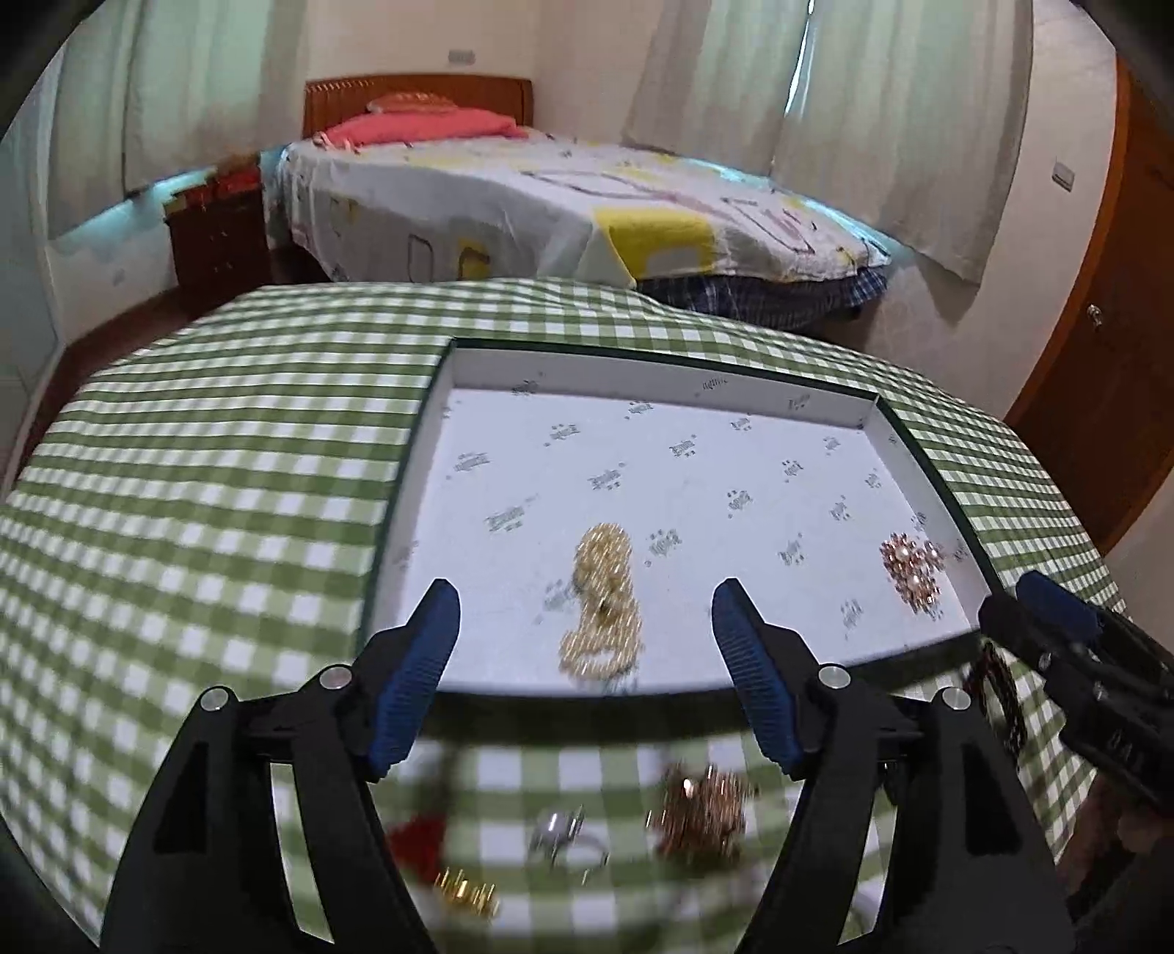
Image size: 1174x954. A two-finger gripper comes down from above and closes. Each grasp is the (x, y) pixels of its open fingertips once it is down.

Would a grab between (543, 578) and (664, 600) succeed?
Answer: Yes

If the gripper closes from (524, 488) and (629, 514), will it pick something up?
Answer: No

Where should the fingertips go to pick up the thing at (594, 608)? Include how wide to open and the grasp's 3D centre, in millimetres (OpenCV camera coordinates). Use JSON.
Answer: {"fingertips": [[551, 586], [660, 606]], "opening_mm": 48, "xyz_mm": [8, 53, 189]}

